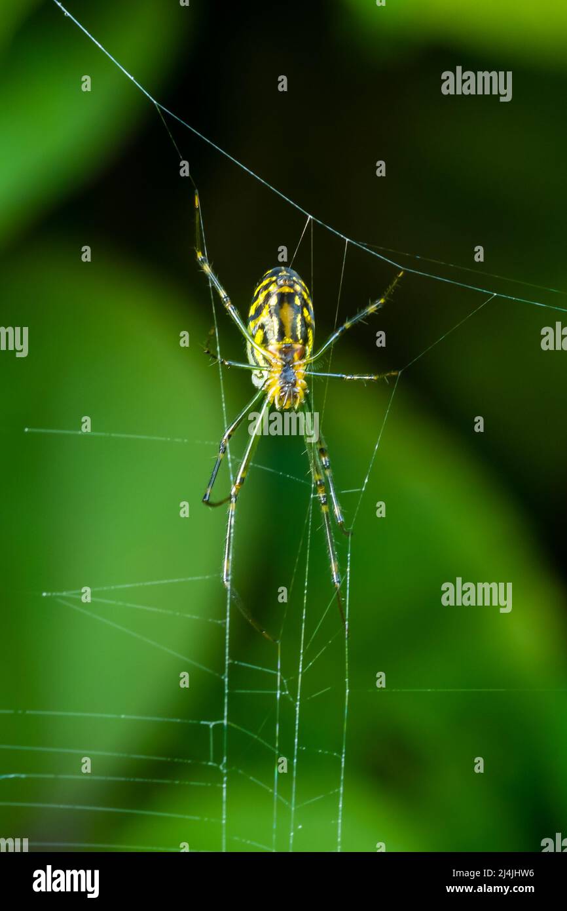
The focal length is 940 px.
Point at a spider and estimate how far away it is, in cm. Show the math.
Pixel: (282, 387)
Edge pixels: (195, 193), (271, 638)
Apparent span = √((271 - 195)² + (638 - 193)²) = 451 px
Actual span ≈ 7.0 cm
Depth = focal length · actual span / apparent span = 940 · 7.0 / 451 = 14.6 cm
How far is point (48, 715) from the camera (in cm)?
13.5
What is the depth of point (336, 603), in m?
0.138
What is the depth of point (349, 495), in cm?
14.5
